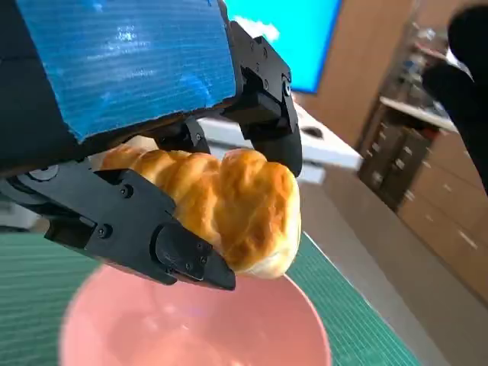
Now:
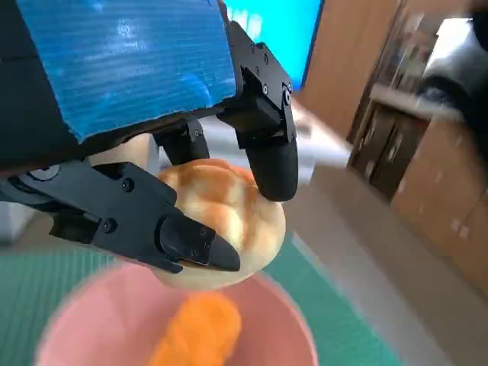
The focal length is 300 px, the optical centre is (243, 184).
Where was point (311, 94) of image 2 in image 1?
[323, 102]
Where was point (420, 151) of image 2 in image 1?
[429, 160]
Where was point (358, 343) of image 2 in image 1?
[366, 329]
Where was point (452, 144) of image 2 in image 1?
[462, 154]
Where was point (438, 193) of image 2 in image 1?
[446, 202]
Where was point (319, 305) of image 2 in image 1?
[329, 293]
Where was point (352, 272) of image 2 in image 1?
[357, 277]
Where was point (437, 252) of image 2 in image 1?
[442, 261]
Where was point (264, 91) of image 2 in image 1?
moved
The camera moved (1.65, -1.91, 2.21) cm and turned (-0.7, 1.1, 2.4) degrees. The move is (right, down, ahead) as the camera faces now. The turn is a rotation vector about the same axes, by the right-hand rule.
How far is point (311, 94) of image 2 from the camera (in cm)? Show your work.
Same point in image 1: (323, 102)
Lens distortion: small
Without the rotation = (323, 102) rotated by (0.7, -1.1, -2.4) degrees = (314, 95)
Disparity in x = 314 - 311 = 3 px, too small to triangulate
Depth by eye ≈ 303.2 cm
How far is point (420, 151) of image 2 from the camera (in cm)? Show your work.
Same point in image 1: (429, 160)
Lens distortion: small
Without the rotation = (429, 160) rotated by (0.7, -1.1, -2.4) degrees = (420, 149)
Disparity in y = 149 - 151 = -2 px, too small to triangulate
Depth by eye ≈ 222.2 cm
